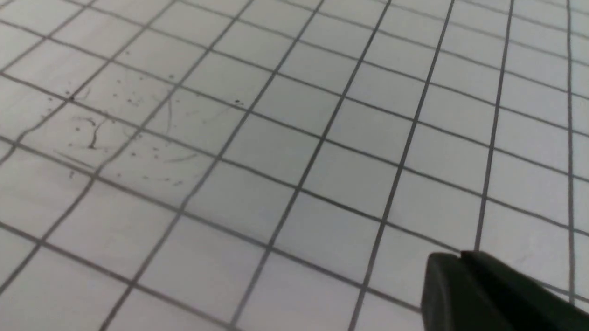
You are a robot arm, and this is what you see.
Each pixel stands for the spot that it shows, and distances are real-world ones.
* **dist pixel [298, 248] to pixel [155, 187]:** 81mm
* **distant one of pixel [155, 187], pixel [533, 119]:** pixel [533, 119]
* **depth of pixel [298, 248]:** 206mm
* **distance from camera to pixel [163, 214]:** 212mm
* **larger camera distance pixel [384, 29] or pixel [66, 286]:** pixel [384, 29]
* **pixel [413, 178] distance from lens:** 238mm
